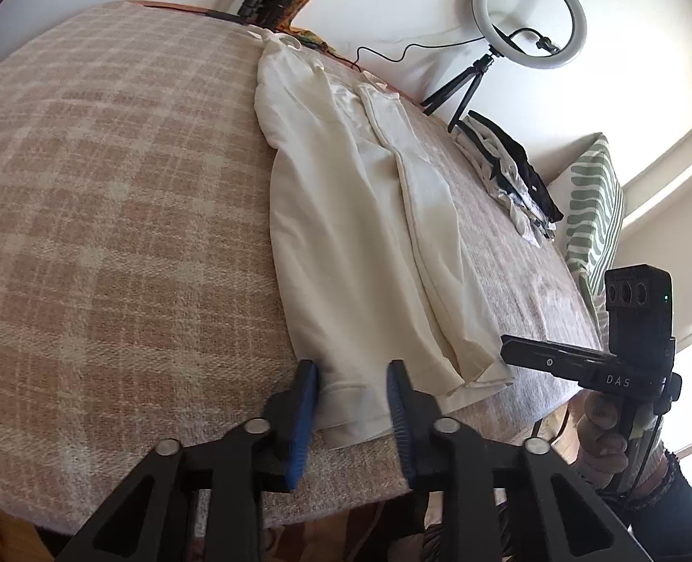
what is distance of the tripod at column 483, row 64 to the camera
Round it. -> 0.46 m
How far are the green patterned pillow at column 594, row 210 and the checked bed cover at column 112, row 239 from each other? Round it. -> 1.10 m
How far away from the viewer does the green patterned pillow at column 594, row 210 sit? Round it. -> 0.71 m
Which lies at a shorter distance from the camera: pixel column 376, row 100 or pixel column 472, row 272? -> Pixel column 472, row 272
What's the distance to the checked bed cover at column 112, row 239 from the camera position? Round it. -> 0.10 m
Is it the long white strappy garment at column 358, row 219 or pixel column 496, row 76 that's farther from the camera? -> Pixel column 496, row 76
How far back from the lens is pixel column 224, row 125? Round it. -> 0.18 m
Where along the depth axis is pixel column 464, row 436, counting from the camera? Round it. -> 0.07 m
